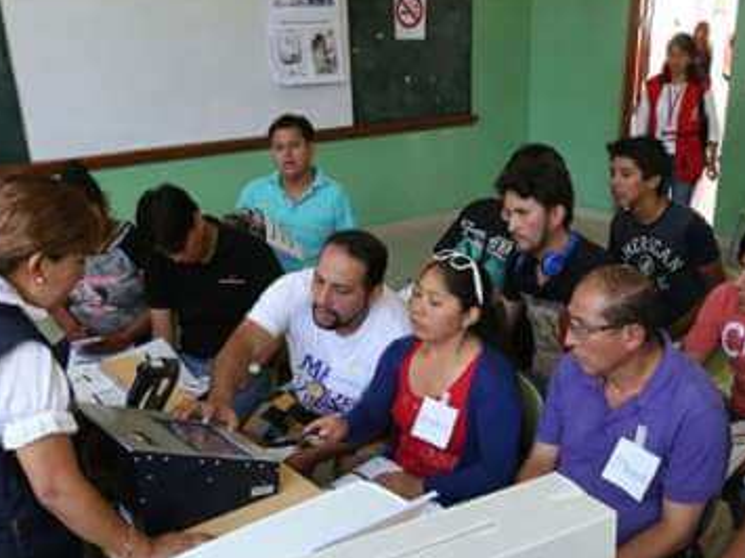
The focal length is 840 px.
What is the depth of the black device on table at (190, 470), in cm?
155.6
